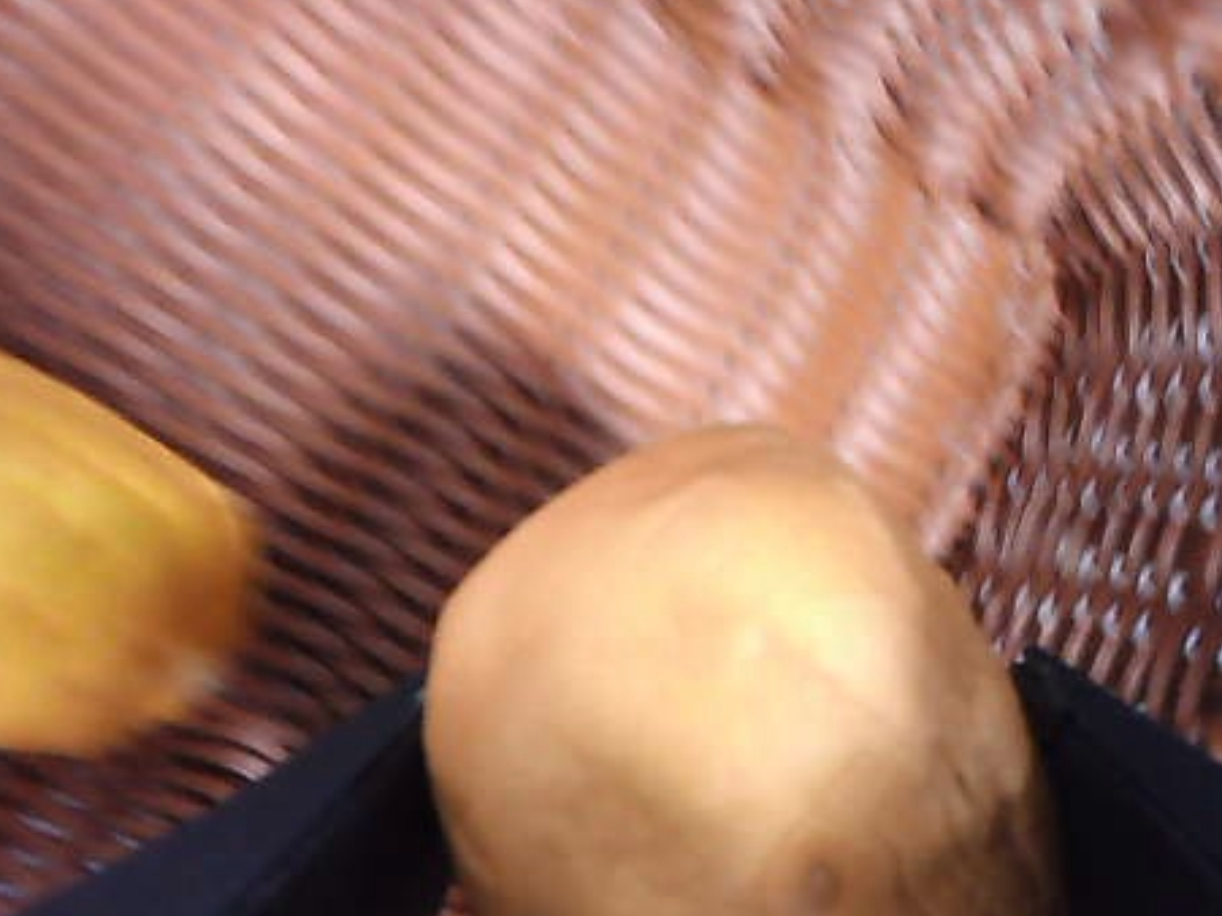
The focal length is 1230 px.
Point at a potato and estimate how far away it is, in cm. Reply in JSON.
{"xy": [738, 787], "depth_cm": 8.9}
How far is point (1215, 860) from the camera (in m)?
0.089
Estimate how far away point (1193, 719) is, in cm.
19.7
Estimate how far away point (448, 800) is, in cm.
10.1
